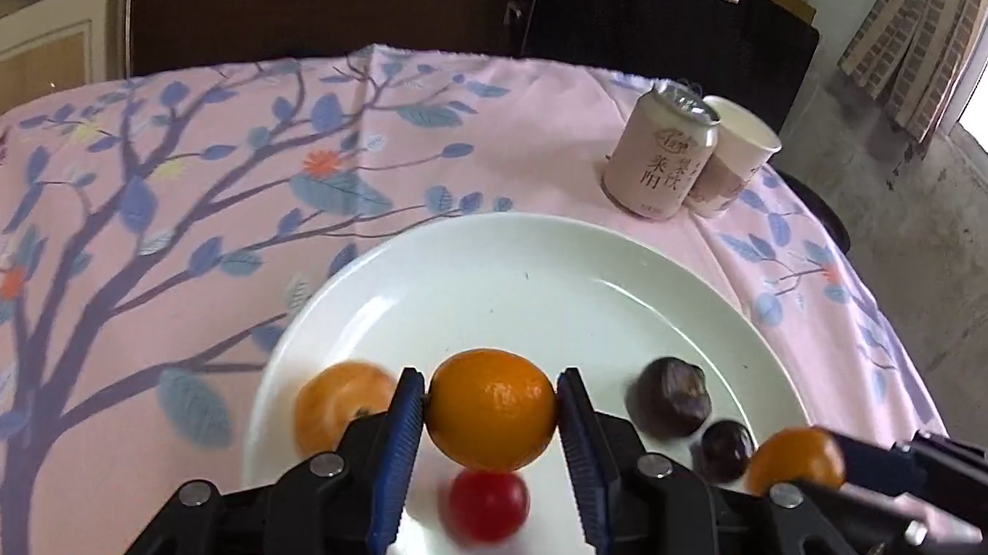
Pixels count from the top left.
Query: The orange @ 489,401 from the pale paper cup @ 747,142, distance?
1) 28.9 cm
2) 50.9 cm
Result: 1
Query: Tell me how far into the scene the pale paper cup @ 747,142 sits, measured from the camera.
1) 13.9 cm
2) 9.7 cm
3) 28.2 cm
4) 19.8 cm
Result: 3
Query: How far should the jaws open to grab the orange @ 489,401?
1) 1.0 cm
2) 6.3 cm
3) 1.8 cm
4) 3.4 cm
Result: 4
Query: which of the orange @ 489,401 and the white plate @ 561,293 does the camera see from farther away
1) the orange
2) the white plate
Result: 2
